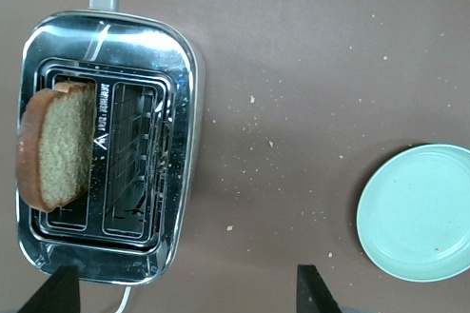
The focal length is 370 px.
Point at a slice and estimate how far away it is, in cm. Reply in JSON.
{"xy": [55, 129], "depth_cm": 28.8}
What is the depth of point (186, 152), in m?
0.325
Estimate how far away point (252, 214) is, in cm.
52.2
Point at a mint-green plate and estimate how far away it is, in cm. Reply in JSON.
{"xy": [432, 207], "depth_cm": 51.0}
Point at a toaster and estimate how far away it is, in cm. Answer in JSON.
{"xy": [117, 233], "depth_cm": 33.5}
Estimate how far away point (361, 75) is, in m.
0.484
